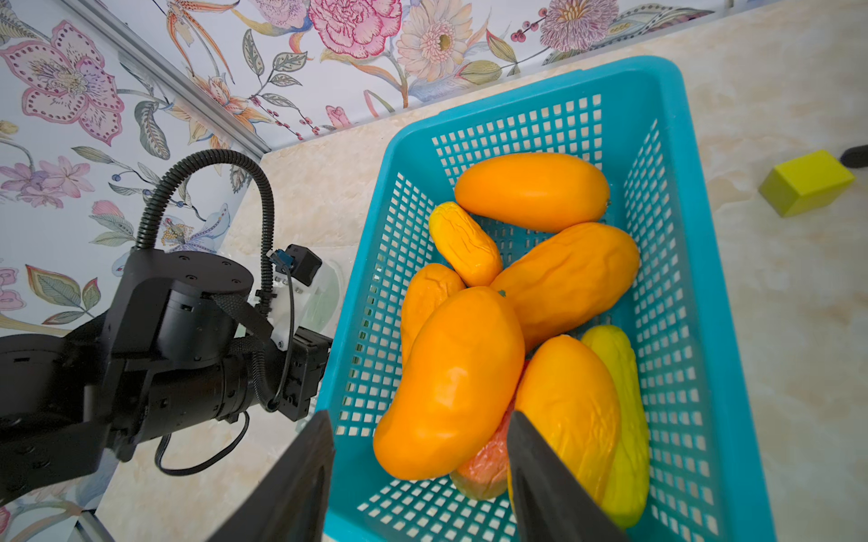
**Question:** Is the basket located at [676, 291] still farther away than 0.2 m along the line the tool tip is pointing? Reply YES or NO.
**Answer:** NO

**Question:** Checking alignment with the basket located at [676, 291]: does the arm go left or right?
**Answer:** Right for the basket located at [676, 291].

**Question:** Would the mango located at [450, 380] remain out ahead of the end effector after it moves 0.04 m forward? Reply YES or NO.
**Answer:** YES

**Question:** Does the hand's line of travel pass the mango located at [450, 380] at a distance of 0.04 m or less? Reply YES or NO.
**Answer:** NO

